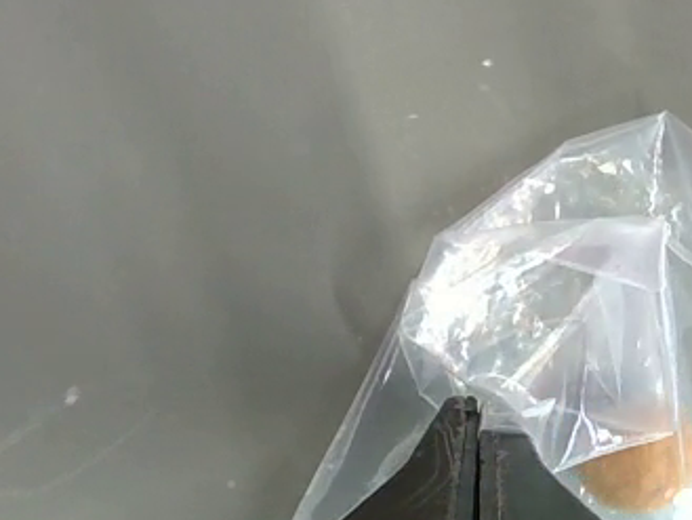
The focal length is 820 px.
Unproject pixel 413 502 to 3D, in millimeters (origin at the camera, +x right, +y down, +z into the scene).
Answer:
(8, 29, 96)

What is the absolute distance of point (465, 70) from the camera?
0.143m

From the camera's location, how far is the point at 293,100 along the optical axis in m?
0.135

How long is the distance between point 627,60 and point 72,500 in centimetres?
12.4

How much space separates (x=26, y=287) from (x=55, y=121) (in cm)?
2.5

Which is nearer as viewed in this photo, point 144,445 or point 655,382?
point 144,445

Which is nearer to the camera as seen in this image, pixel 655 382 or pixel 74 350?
pixel 74 350

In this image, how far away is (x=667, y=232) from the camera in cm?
15.9

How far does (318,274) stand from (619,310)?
6.0 centimetres

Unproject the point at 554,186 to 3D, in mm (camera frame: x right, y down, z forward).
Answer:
(39, -14, 152)

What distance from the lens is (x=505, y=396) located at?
0.493ft

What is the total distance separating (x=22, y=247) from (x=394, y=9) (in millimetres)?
68

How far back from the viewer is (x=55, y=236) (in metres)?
0.128

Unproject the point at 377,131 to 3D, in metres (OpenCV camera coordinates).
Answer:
(0.006, -0.021, 0.140)

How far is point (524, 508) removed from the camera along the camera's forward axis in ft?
0.301

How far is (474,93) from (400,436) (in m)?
0.063

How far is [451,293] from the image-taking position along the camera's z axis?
0.485ft

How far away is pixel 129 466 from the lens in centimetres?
13.8

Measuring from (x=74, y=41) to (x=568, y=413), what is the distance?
0.105 meters

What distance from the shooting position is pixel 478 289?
14.9 cm
